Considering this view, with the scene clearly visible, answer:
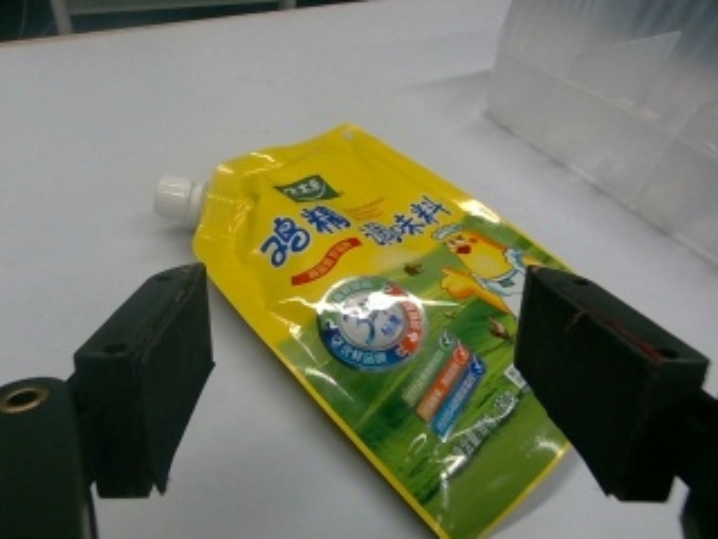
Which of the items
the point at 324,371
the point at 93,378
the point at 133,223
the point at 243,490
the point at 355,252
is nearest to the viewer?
the point at 93,378

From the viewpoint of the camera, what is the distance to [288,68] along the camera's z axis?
0.38 metres

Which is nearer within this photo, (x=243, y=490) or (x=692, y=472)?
(x=692, y=472)

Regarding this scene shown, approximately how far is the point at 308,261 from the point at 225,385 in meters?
0.06

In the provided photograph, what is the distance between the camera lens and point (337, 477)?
167 millimetres

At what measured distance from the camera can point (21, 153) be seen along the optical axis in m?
0.26

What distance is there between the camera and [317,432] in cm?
17.7

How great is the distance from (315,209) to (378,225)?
0.03 m

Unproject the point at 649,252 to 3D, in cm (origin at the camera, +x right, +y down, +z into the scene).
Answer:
(16.2, -0.9, 28.5)

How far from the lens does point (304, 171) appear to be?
262mm

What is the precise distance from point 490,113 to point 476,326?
0.23m

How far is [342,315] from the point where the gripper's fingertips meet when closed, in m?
0.08

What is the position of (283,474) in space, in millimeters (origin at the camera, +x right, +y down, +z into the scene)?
(-26, 70, 164)

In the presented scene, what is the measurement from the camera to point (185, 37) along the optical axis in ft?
1.30

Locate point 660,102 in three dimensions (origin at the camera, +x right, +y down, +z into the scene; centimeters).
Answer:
(23.0, -12.8, 39.2)

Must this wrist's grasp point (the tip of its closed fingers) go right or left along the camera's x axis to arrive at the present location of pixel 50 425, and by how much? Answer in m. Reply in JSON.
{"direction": "left", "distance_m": 0.039}

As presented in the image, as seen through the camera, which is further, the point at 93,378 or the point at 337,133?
the point at 337,133

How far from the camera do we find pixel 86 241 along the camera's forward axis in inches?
8.72

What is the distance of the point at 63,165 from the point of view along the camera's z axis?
25.7 centimetres

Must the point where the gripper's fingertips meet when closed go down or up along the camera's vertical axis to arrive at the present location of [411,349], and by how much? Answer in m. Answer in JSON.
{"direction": "down", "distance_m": 0.022}

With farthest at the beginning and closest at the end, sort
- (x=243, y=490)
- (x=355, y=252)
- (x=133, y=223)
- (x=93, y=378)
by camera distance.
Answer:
(x=133, y=223)
(x=355, y=252)
(x=243, y=490)
(x=93, y=378)

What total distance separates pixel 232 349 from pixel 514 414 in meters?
0.11

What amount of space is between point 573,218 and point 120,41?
359 mm

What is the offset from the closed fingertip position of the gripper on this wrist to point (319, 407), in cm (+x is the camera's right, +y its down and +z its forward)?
(-1.5, 4.5, 7.0)

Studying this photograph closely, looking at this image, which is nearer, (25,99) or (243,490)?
(243,490)

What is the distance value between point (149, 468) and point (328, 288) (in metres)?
0.13

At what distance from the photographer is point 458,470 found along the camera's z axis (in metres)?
0.16
